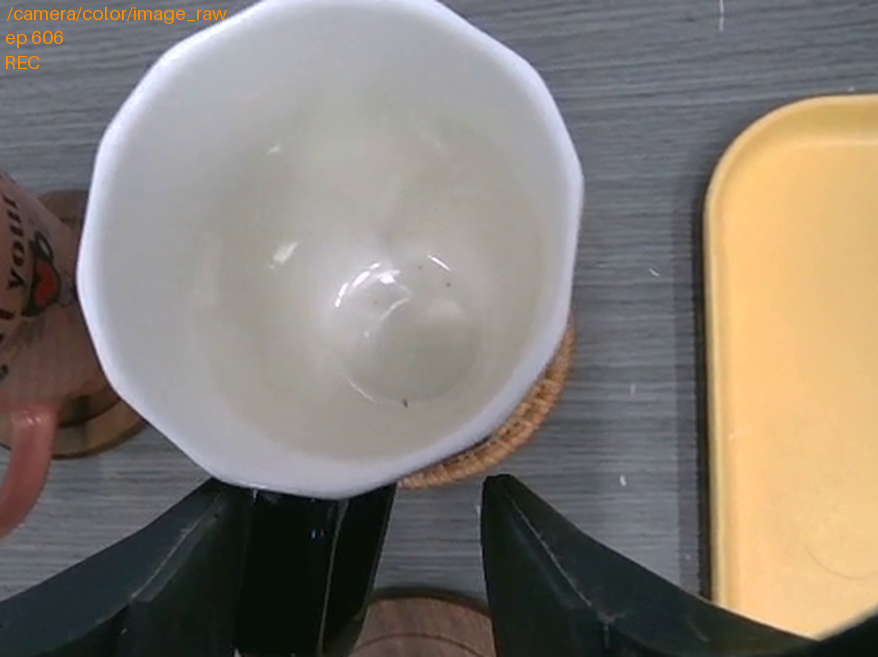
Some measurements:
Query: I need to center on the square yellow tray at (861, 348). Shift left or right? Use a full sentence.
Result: To grasp the square yellow tray at (861, 348), the jaws have to slide right.
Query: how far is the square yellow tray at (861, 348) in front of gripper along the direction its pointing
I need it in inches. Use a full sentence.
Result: Depth-wise, along the approach, the square yellow tray at (861, 348) lies in front of the fingers by 2.7 inches.
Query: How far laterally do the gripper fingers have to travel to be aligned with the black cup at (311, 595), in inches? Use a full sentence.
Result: The sideways correction needed to align the end effector with the black cup at (311, 595) is 0.3 inches left.
